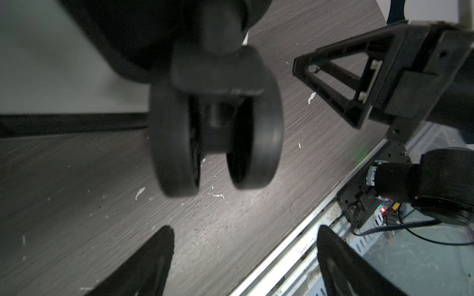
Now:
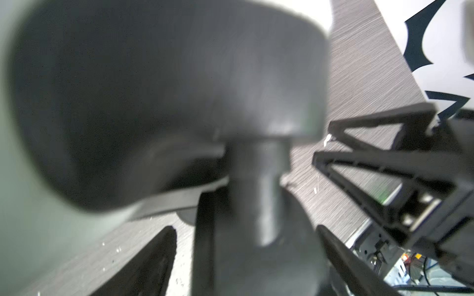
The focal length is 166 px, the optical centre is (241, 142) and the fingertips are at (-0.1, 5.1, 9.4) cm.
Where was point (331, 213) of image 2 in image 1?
[315, 167]
